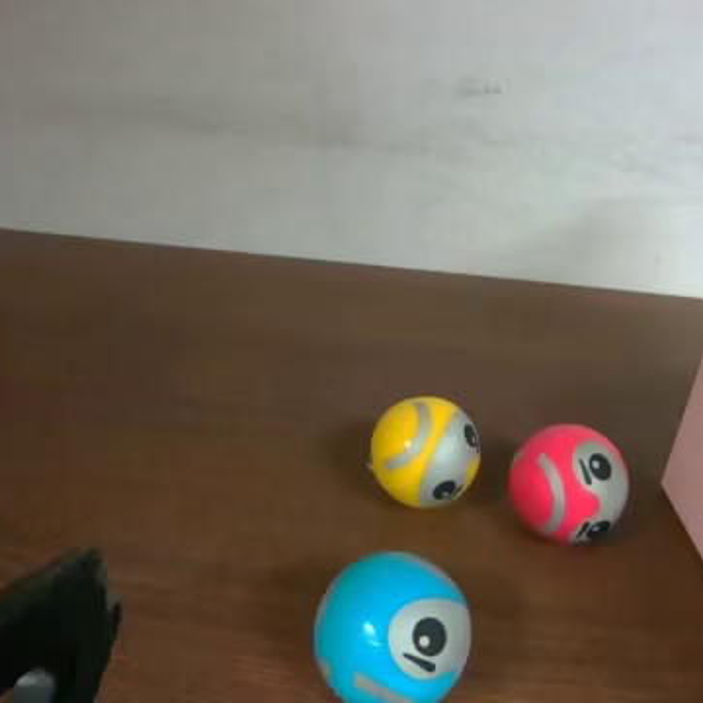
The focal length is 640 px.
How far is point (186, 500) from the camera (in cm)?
34.4
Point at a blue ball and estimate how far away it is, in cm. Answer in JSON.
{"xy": [391, 616], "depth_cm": 22.0}
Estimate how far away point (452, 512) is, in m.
0.35
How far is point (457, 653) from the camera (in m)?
0.22
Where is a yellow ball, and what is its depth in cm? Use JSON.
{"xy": [426, 440], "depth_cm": 31.9}
